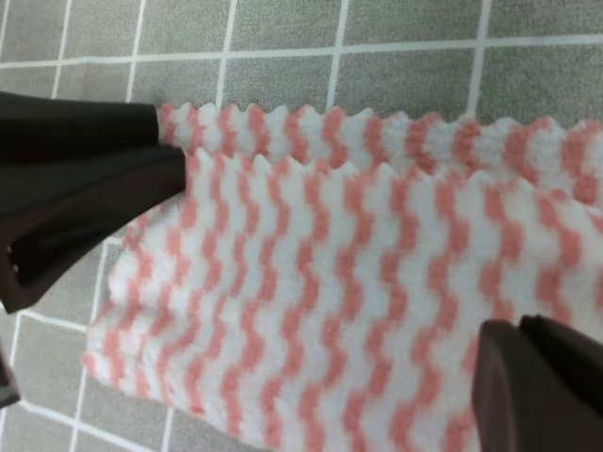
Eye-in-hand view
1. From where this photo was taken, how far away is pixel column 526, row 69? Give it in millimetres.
166 mm
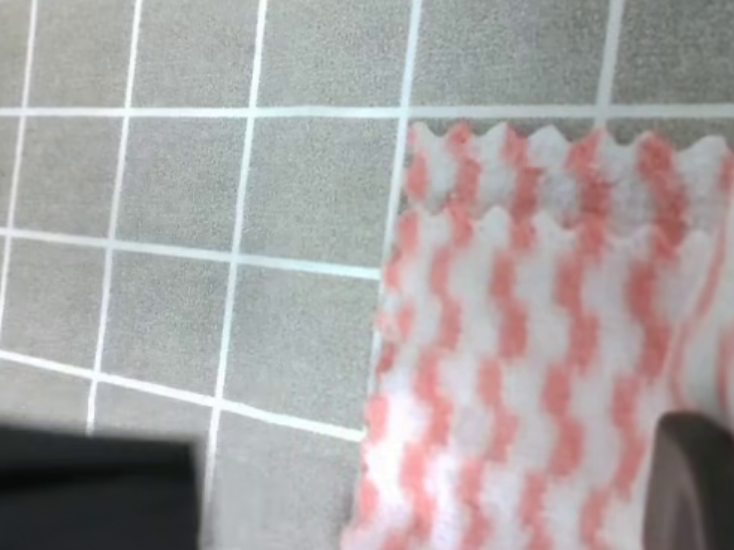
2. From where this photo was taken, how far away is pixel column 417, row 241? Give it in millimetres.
209 mm
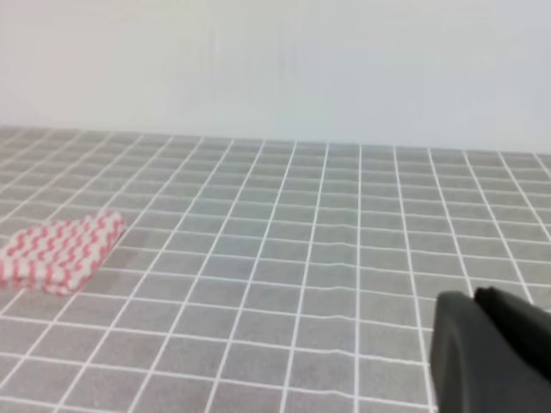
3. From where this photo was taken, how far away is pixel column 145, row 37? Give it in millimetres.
726 mm
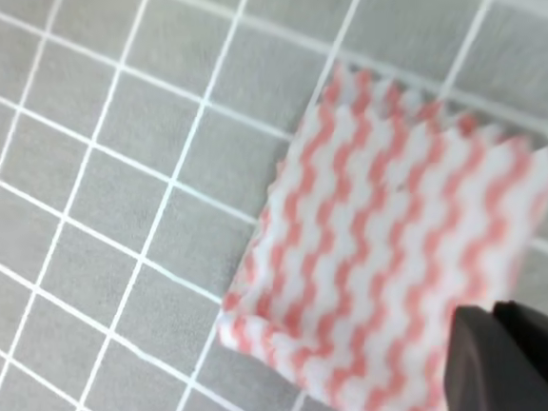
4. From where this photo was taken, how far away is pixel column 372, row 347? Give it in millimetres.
231 mm
